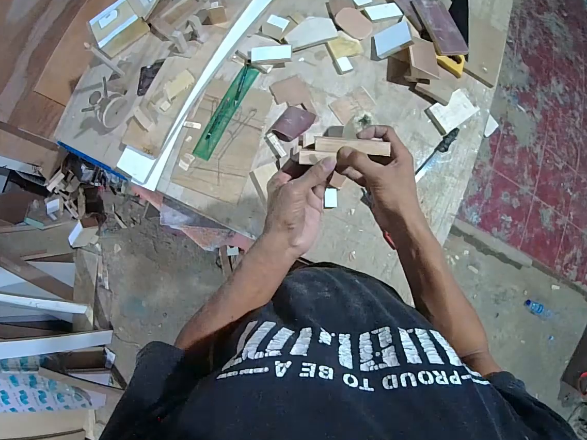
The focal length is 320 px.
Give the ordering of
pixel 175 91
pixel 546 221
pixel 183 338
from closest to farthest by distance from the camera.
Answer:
pixel 183 338
pixel 175 91
pixel 546 221

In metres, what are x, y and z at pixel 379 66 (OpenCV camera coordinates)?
(0.216, -0.399, 0.730)

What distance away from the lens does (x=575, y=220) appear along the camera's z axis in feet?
4.27

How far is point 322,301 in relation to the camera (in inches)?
15.08

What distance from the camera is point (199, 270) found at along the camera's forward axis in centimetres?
147.6

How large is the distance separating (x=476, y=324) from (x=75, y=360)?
179.2cm

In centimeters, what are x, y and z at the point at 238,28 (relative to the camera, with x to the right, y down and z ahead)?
(-14.7, -49.6, 70.7)

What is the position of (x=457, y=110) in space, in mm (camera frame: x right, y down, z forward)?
(419, -286, 706)

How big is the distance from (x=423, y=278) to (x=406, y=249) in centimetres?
4.4

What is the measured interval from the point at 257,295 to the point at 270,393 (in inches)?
7.26

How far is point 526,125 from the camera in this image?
1305 millimetres

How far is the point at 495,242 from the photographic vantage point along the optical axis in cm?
131.1

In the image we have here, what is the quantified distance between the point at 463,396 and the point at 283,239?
0.858ft

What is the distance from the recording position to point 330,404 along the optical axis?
19.5cm

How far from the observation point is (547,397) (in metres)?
1.40

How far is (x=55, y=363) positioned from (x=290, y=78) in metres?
1.48

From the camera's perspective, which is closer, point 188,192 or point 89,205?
point 188,192

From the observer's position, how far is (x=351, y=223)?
0.73m

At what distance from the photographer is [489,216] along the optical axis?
1312 millimetres

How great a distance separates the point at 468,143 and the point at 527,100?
1091 millimetres

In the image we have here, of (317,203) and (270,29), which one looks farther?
(270,29)

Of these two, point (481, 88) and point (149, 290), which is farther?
point (149, 290)

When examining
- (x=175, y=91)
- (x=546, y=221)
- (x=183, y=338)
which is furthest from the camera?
(x=546, y=221)
